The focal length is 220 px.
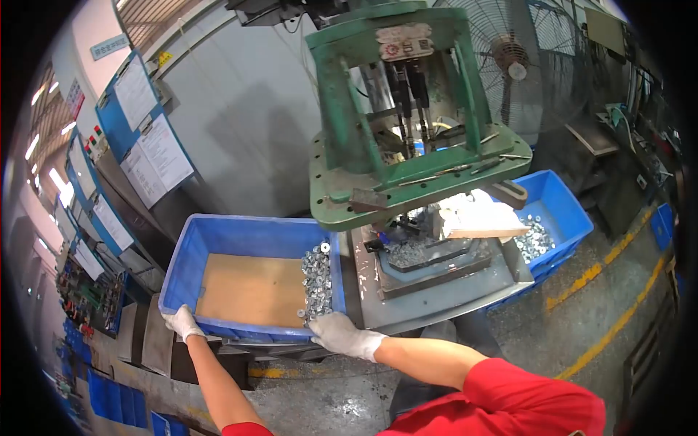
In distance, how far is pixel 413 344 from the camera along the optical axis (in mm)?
363

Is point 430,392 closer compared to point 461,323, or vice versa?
point 430,392

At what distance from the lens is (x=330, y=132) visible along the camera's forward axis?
311mm

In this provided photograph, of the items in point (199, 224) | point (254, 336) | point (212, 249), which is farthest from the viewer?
point (212, 249)

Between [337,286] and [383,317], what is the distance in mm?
145

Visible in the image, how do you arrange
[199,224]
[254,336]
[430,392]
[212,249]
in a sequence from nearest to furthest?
[430,392] → [254,336] → [199,224] → [212,249]

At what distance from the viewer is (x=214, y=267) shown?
2.404ft

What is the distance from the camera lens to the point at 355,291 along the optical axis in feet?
1.934

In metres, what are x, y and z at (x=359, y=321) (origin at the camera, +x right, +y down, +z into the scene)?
(0.022, 0.256, 0.531)

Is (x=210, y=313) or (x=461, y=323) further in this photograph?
(x=210, y=313)

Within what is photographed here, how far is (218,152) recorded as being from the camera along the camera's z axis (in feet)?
4.087

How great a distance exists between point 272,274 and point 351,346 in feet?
1.759

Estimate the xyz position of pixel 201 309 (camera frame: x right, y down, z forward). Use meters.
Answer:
(-0.547, 0.322, 0.637)

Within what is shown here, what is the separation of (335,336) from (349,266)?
239mm

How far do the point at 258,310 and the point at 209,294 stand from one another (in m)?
0.201

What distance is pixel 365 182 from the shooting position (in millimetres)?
319

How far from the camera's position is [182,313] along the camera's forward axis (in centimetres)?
38.7

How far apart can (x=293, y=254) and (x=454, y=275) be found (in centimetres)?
58.2

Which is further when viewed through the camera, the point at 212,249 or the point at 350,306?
the point at 212,249

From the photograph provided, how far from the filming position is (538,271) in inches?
25.37

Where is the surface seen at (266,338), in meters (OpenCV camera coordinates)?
(-0.259, 0.360, 0.584)

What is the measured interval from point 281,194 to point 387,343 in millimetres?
1442

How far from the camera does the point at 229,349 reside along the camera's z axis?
901mm
